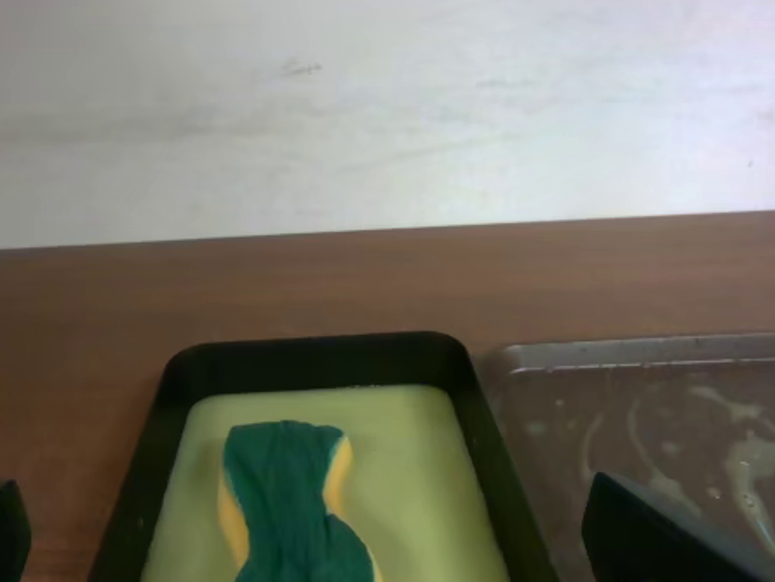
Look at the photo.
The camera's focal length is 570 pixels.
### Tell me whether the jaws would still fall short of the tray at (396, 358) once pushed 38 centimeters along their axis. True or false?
false

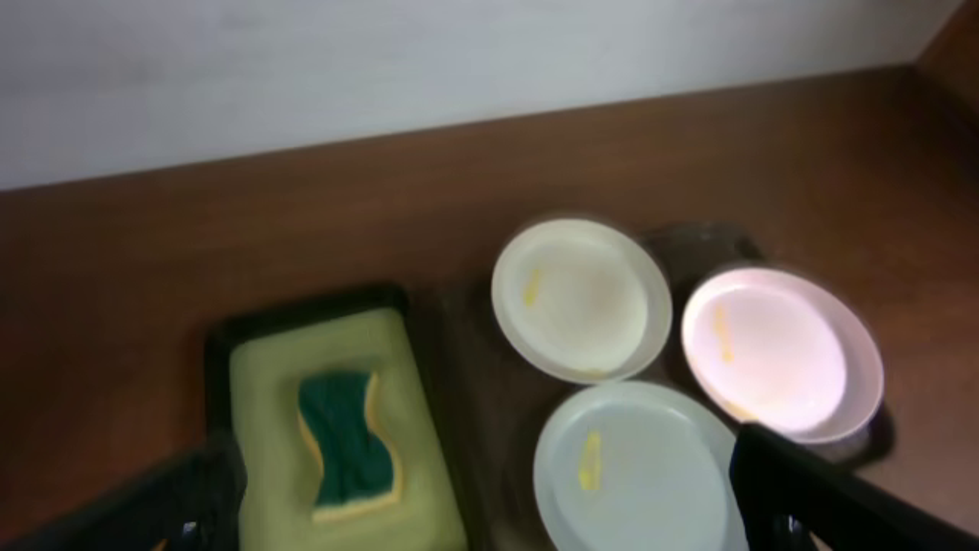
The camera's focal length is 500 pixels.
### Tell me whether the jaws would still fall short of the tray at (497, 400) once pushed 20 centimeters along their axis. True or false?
true

